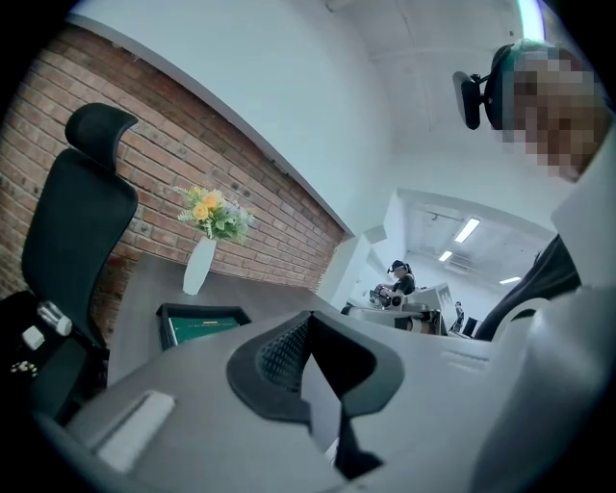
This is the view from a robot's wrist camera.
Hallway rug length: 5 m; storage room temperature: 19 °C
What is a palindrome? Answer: A palindrome is a word or phrase that reads the same forwards and backwards, such as "level".
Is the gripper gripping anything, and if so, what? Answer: It doesn't appear to be holding anything.
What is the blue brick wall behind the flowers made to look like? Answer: The brick wall is reddish-brown, not blue.
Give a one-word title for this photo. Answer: Office
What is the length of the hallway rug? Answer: 5 m
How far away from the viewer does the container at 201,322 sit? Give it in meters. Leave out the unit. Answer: 0.251
